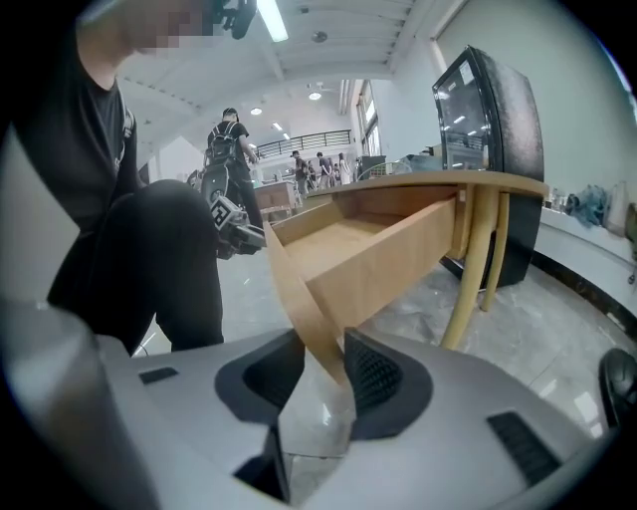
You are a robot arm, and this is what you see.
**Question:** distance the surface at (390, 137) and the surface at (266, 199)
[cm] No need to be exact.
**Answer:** 290cm.

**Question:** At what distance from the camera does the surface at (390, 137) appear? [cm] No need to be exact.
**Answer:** 262cm.

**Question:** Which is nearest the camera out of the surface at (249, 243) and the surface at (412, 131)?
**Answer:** The surface at (249, 243).

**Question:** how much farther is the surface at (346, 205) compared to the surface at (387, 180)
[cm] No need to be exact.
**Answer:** 25cm.

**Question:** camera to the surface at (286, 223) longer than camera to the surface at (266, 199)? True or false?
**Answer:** False.

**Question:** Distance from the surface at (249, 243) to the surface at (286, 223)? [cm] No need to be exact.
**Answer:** 13cm.

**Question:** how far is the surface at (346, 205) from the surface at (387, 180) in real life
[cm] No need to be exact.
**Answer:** 25cm.

